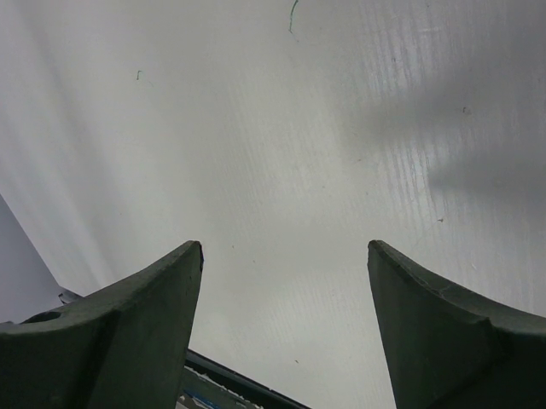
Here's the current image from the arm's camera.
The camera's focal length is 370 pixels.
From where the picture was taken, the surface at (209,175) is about 0.255m away.
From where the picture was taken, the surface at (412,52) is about 0.136m away.
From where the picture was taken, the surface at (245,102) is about 0.202m away.
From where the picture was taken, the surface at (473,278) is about 0.164m away.
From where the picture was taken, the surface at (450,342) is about 0.072m away.
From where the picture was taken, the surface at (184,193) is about 0.286m away.
